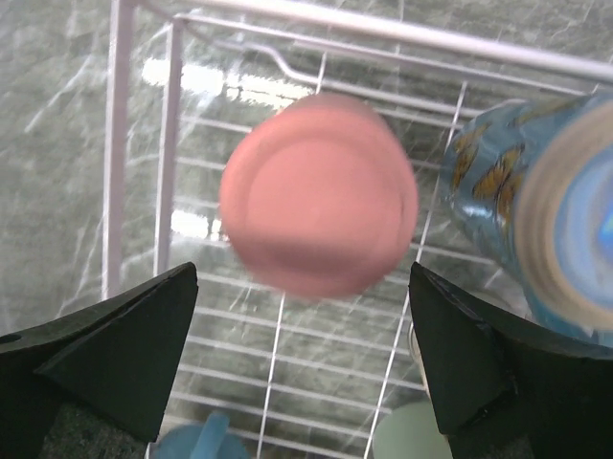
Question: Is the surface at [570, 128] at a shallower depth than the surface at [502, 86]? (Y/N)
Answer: Y.

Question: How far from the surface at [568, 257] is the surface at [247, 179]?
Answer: I'd say 10.9 centimetres.

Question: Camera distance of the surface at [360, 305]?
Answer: About 31.1 centimetres from the camera.

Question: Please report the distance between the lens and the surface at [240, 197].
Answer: I'd estimate 11.4 centimetres.

